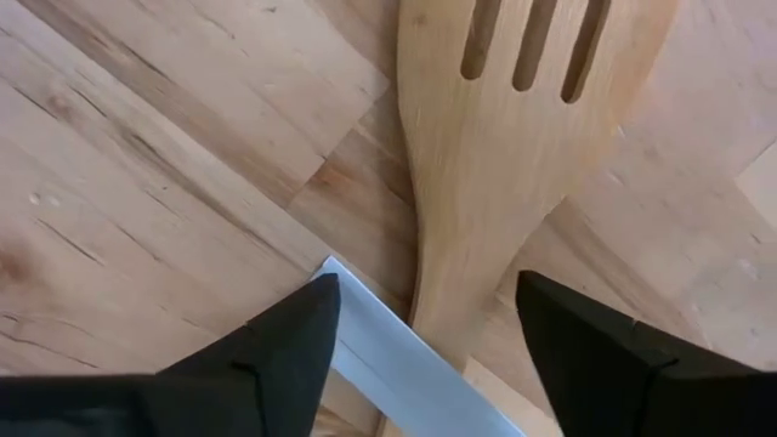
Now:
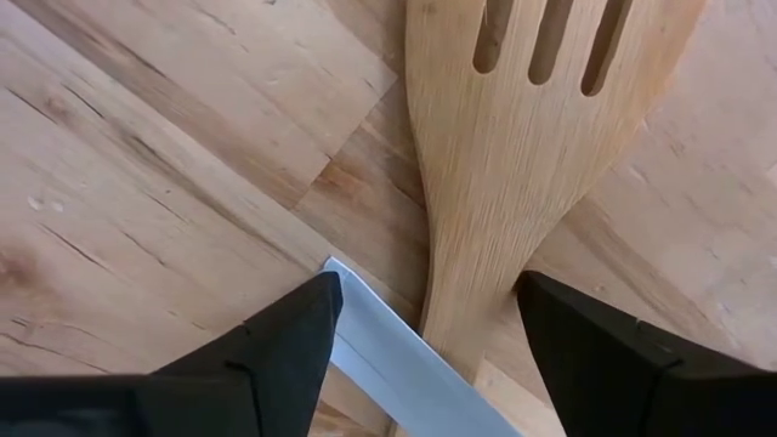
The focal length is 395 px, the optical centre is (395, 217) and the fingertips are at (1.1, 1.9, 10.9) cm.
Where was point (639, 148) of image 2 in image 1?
[616, 154]
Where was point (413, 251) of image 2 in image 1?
[401, 248]
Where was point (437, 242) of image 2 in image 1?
[425, 240]
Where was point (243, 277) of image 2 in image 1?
[237, 274]
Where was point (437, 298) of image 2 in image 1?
[426, 295]
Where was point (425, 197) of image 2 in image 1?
[414, 197]
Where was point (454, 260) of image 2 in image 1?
[442, 258]
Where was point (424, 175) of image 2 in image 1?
[413, 176]
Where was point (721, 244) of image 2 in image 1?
[695, 248]
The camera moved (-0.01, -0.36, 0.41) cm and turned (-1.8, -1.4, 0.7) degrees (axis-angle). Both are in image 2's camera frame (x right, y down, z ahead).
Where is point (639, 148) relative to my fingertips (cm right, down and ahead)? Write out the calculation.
Match in image 1: (616, 154)
Lens distortion: small
Corrected for the turn = (616, 154) rotated by (1.8, 1.4, -0.7) degrees = (629, 137)
Parallax in y = 137 − 148 = -11 px
Pixels from centre = 137 − 217 = -80 px
Depth = (focal length × move down − pixels from centre × move ahead) ÷ parallax = (395 × (-0.36) − (-80) × 0.41) ÷ (-11) = (-142.2 − (-32.8)) ÷ (-11) = -109.4 ÷ (-11) = 9.9 cm
Right of the camera = (x − centre x) × depth ÷ focal length = (639 − 395) × 9.9 ÷ 395 = 6.1 cm
Down from the camera = (y − centre y) × depth ÷ focal length = (148 − 217) × 9.9 ÷ 395 = -1.7 cm
Offset = (right, down, depth) − fingertips = (6.1, -1.7, 9.9) − (1.1, 1.9, 10.9) = (5.0, -3.6, -1.0) cm
Between the fingers? no
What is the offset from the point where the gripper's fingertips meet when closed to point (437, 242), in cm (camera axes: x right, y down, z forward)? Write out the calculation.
Match in image 1: (425, 240)
Lens distortion: small
Corrected for the turn = (425, 240) rotated by (1.8, 1.4, -0.7) degrees = (435, 227)
Parallax in y = 227 − 242 = -15 px
Pixels from centre = 227 − 217 = 10 px
Depth = (focal length × move down − pixels from centre × move ahead) ÷ parallax = (395 × (-0.36) − 10 × 0.41) ÷ (-15) = (-142.2 − 4.1) ÷ (-15) = -146.3 ÷ (-15) = 9.8 cm
Right of the camera = (x − centre x) × depth ÷ focal length = (437 − 395) × 9.8 ÷ 395 = 1.0 cm
Down from the camera = (y − centre y) × depth ÷ focal length = (242 − 217) × 9.8 ÷ 395 = 0.6 cm
Offset = (right, down, depth) − fingertips = (1.0, 0.6, 9.8) − (1.1, 1.9, 10.9) = (-0.1, -1.3, -1.1) cm
Between the fingers? maybe
